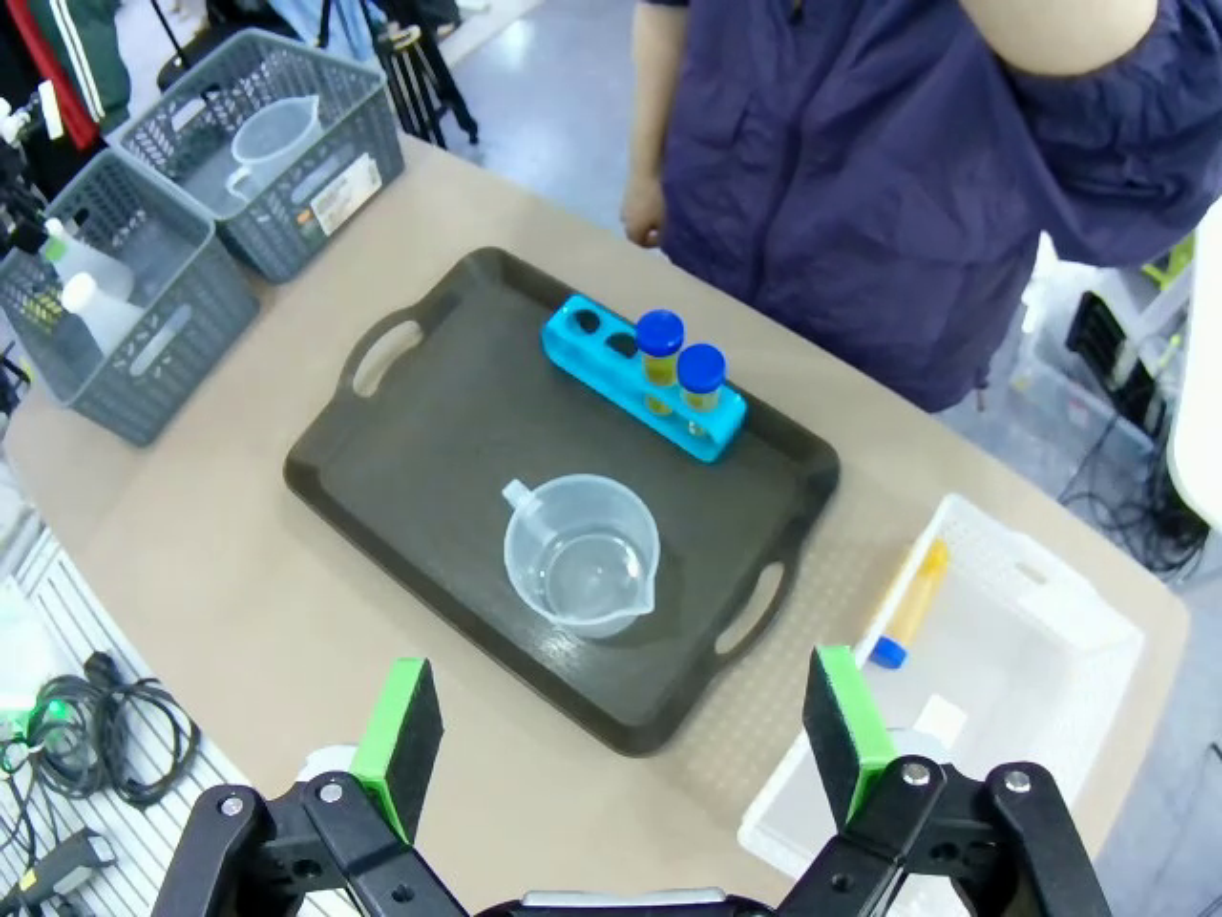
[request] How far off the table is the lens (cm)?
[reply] 52.9
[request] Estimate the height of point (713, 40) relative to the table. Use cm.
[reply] 19.4
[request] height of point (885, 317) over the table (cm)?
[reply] 3.5
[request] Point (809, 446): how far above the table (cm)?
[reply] 2.6
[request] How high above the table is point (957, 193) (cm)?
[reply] 17.8
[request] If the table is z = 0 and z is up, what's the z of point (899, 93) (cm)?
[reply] 22.4
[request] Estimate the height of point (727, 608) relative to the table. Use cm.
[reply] 0.0
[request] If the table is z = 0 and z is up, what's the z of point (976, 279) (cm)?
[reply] 10.1
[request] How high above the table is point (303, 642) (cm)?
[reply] 0.0
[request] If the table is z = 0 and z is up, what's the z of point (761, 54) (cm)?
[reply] 20.5
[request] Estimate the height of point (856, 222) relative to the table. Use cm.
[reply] 12.0
